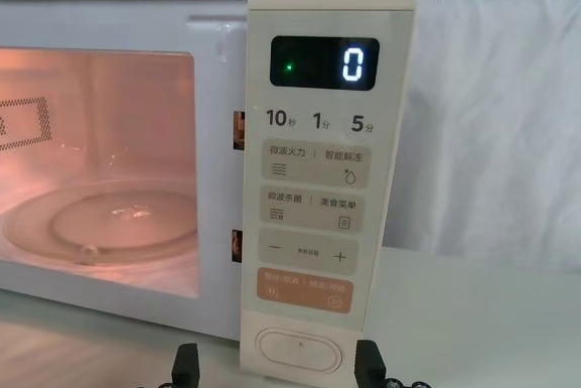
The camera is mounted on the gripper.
Not the pixel distance, the real one: how far is the button @ (306, 351) from the display @ (311, 62) in meters?
0.176
How long is the display @ (311, 62) please in meters?
0.052
how long the button @ (306, 351) is in meters?
0.057
is the display @ (311, 62) thinner than 0.04 m across
Yes
So how far away from us is the display @ (311, 62) in this picture in meters?
0.197
What is the depth value of the button @ (306, 351) in meters?
0.261
